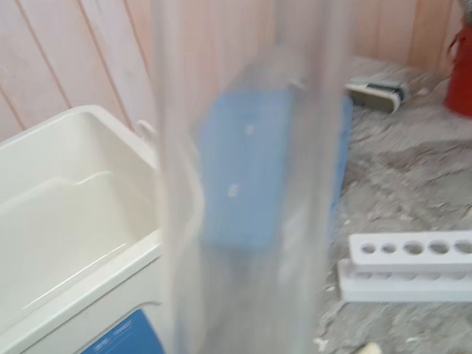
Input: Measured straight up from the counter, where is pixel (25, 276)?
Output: About 40 mm.
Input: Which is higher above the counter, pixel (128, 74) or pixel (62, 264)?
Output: Pixel (128, 74).
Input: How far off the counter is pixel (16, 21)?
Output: About 227 mm.
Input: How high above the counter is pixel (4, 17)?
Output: About 235 mm.
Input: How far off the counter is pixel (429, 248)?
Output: About 46 mm.
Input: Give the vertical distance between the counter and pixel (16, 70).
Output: About 179 mm.
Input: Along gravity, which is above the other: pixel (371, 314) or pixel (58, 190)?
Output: Pixel (58, 190).
